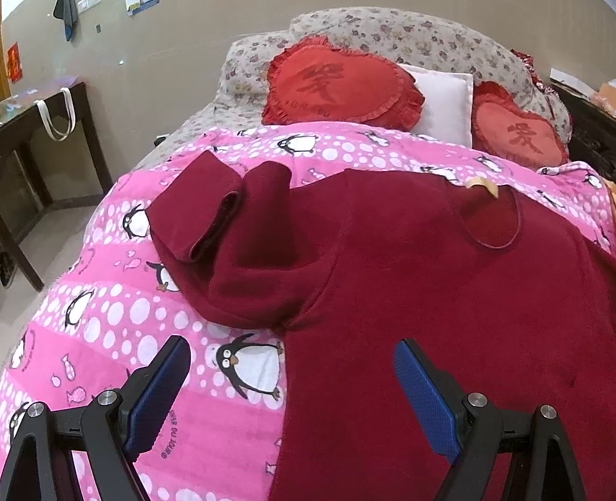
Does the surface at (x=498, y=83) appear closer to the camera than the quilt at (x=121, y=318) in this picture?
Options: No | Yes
No

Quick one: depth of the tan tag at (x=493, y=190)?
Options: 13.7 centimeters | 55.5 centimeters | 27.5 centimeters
27.5 centimeters

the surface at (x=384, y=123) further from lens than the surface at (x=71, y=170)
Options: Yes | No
No

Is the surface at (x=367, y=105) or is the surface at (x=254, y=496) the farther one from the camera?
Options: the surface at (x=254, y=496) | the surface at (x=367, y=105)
the surface at (x=367, y=105)

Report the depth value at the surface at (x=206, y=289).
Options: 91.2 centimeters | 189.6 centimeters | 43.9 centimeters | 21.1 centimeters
21.1 centimeters

